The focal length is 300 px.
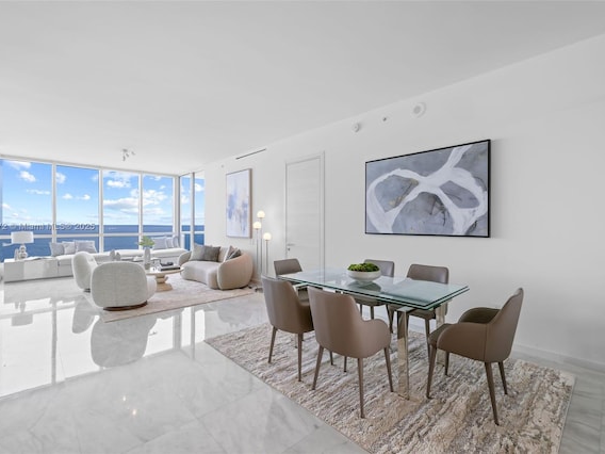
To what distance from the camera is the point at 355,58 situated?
285 centimetres

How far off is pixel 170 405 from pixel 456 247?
3091mm

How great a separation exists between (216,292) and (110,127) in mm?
3263

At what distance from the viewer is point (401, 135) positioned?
3.85m

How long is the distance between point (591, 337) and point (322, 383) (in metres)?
2.34

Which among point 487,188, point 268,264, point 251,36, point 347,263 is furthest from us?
point 268,264

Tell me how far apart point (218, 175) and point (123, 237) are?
142 inches

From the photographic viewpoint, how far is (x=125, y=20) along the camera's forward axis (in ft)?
7.56

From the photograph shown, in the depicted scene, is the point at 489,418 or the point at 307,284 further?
the point at 307,284

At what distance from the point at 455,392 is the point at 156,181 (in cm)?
918

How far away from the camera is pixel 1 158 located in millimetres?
6686

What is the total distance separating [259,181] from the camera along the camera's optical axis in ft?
20.1

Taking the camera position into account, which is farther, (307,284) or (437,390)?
(307,284)

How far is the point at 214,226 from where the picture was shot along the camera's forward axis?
299 inches

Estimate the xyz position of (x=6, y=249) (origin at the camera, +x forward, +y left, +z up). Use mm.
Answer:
(6783, 6742, -524)

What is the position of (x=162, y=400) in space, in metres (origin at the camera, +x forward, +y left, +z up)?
(2.14, 1.00, -1.24)

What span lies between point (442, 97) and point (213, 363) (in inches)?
146

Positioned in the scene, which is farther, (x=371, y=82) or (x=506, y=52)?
(x=371, y=82)

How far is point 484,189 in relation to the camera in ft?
10.2

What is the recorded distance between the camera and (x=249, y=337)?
11.0 feet

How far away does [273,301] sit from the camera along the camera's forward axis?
2626 mm

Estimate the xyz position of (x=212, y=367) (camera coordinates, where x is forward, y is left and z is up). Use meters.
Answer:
(2.66, 0.80, -1.24)

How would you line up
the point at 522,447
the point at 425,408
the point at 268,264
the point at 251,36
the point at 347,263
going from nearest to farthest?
1. the point at 522,447
2. the point at 425,408
3. the point at 251,36
4. the point at 347,263
5. the point at 268,264
